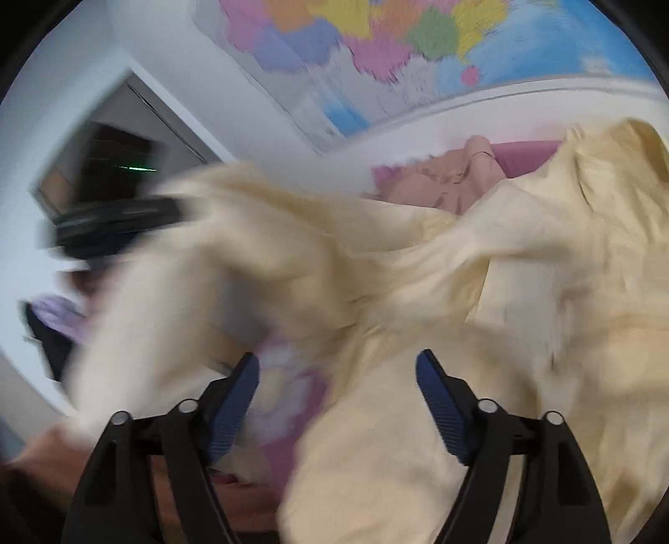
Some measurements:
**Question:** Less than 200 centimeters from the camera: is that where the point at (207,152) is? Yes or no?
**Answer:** Yes.

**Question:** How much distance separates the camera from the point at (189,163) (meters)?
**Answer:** Roughly 1.117 meters.

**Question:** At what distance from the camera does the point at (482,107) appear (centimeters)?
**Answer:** Roughly 26.7 centimeters.

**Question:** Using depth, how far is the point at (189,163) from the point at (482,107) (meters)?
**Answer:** Roughly 1.381 meters.

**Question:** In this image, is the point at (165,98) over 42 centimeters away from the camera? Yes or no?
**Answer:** Yes.

